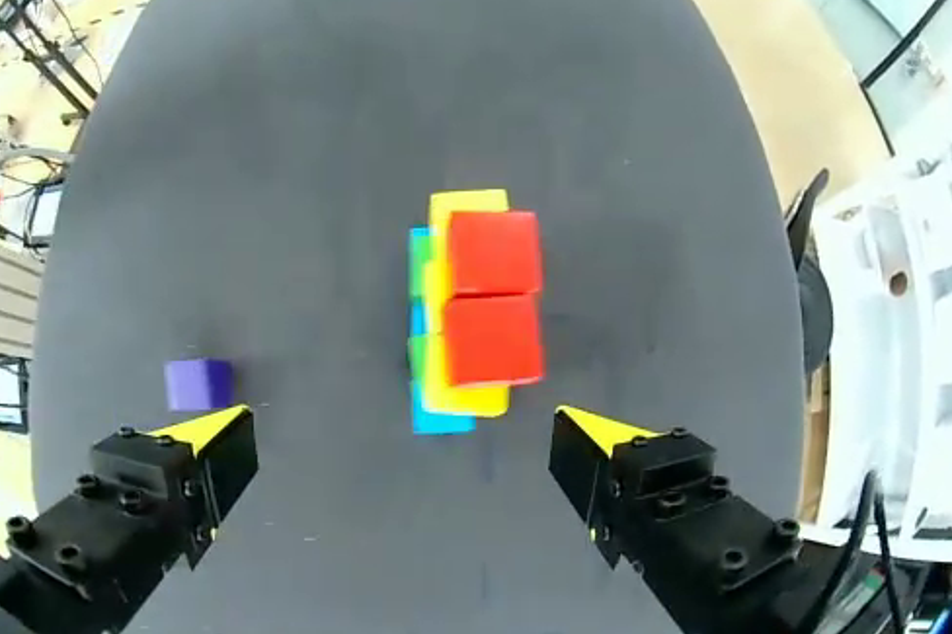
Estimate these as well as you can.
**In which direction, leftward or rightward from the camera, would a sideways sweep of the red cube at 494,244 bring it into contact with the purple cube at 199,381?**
Leftward

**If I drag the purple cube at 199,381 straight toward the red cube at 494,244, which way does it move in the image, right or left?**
Right

